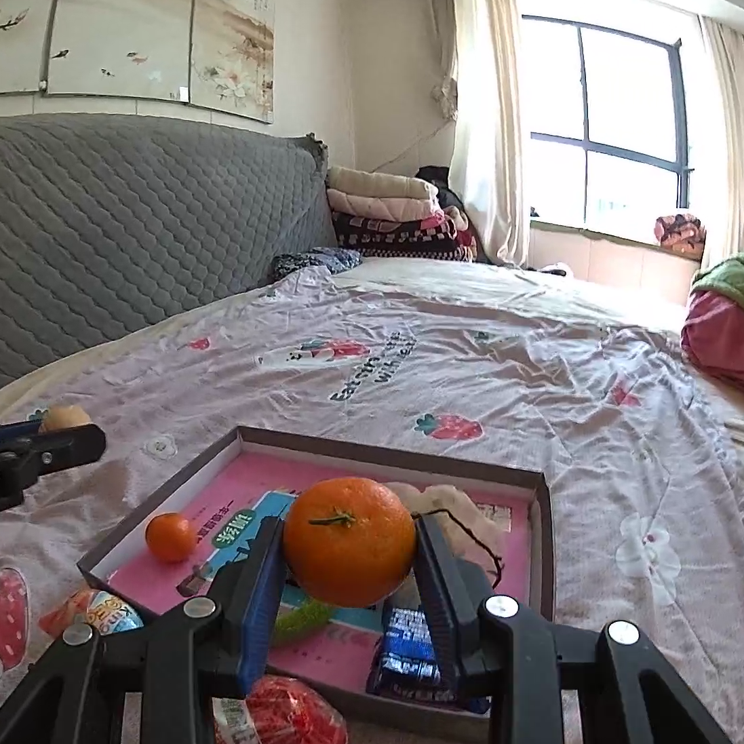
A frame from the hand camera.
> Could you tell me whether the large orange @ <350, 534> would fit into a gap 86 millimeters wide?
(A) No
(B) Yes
(B)
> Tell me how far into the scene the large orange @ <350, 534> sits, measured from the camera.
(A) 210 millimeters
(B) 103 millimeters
(B)
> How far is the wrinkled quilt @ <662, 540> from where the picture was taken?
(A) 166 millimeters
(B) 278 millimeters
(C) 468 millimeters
(B)
